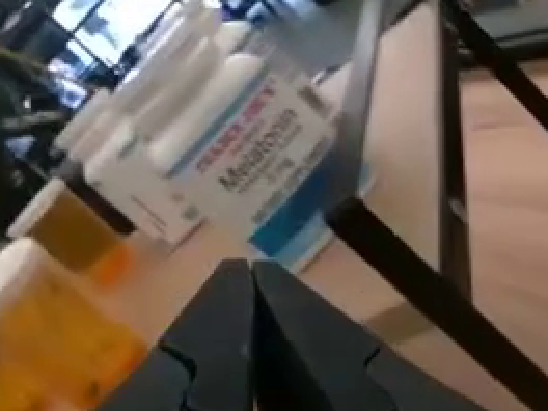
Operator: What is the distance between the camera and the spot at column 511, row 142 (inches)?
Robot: 18.4 in
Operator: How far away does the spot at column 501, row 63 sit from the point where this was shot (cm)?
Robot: 32.4 cm
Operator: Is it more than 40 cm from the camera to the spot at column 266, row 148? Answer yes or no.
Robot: no
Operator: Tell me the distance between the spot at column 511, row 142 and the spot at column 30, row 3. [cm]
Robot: 363.8 cm
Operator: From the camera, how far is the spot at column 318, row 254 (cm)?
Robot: 21.9 cm
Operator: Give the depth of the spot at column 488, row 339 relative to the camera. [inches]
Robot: 6.8 in
